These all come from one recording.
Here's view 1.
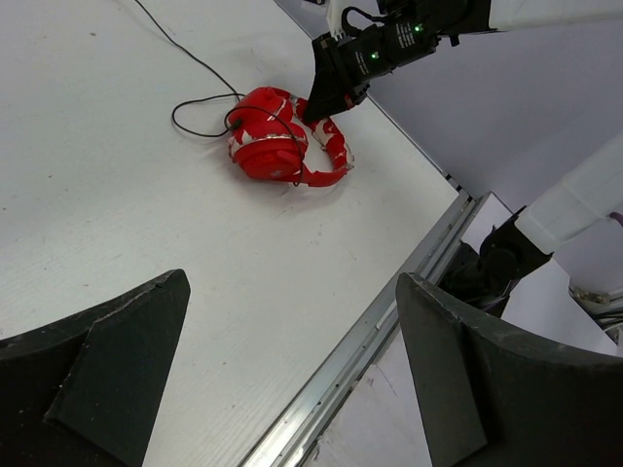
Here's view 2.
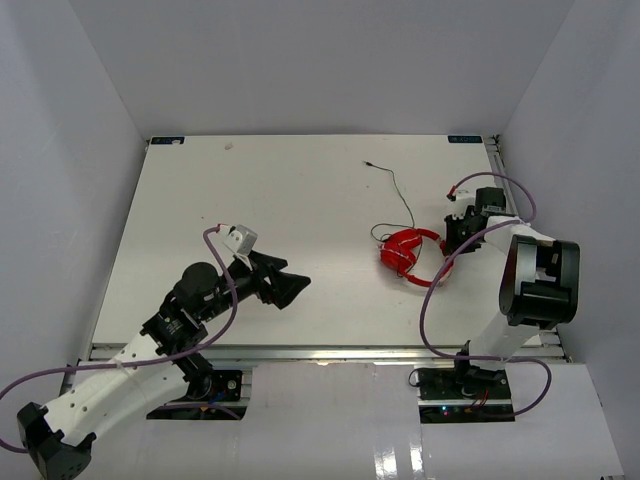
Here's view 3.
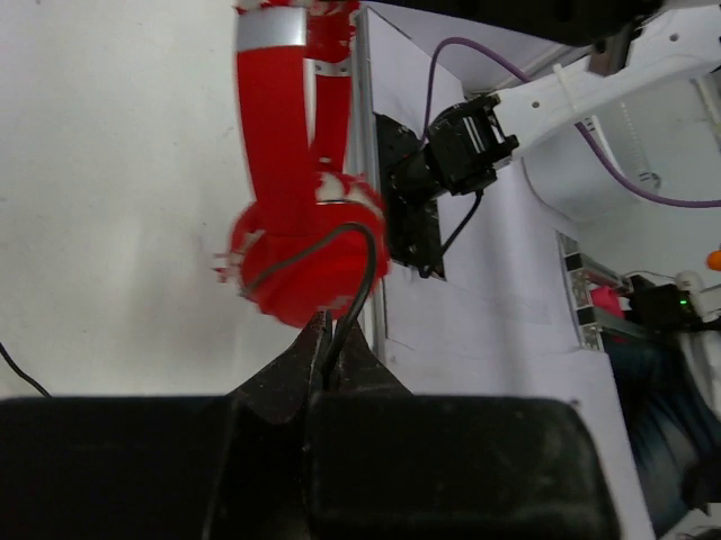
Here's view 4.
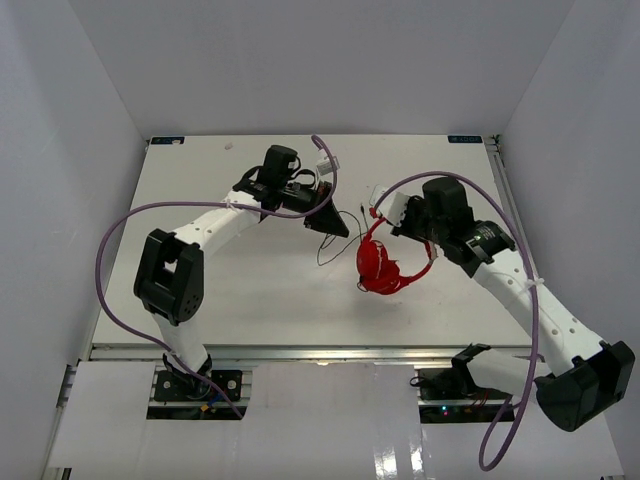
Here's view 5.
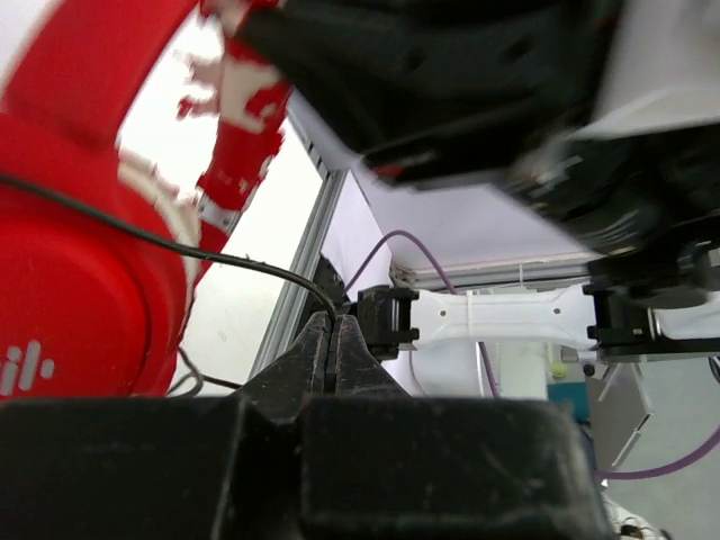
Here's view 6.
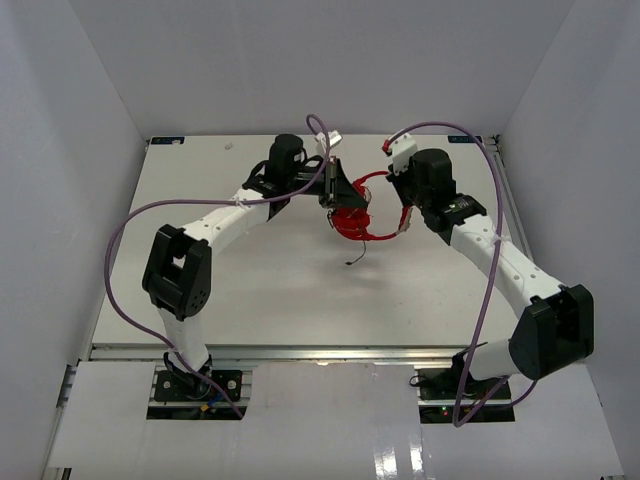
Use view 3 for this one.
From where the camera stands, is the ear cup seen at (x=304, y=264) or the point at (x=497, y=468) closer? The point at (x=497, y=468)
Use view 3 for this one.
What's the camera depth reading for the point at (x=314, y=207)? 0.175 meters
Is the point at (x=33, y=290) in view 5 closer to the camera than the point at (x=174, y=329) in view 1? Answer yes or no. Yes
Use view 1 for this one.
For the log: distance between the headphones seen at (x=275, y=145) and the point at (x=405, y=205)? 0.264 meters
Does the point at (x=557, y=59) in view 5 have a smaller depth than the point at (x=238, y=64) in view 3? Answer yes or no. Yes
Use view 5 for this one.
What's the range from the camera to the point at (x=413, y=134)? 0.159 meters
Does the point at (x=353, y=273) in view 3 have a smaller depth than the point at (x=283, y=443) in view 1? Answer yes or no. Yes
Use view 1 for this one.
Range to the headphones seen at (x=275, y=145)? 0.428 meters
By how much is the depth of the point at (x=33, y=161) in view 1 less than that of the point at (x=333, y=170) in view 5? 0.386 meters
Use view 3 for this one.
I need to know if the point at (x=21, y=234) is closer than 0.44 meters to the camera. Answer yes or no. Yes
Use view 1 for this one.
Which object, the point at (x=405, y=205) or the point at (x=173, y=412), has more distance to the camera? The point at (x=405, y=205)
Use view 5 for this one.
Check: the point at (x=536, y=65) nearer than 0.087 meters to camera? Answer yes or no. No
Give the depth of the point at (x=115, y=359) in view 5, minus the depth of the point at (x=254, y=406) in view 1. -0.232 meters
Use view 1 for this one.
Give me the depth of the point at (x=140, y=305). 0.110 meters
